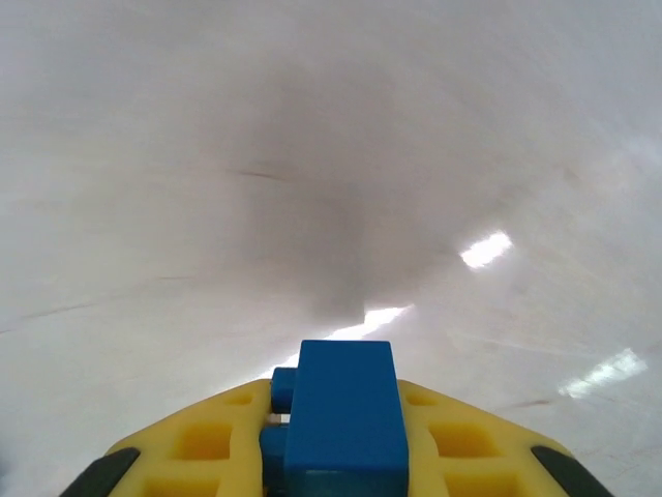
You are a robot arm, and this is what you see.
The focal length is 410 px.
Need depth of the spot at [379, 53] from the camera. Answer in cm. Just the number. 10.0
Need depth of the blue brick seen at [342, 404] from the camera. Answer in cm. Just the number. 6.9
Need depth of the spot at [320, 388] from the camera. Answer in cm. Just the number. 7.3
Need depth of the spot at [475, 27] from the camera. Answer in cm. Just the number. 9.7
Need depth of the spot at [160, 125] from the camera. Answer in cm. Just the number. 10.6
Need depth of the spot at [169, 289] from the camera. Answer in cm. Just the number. 12.1
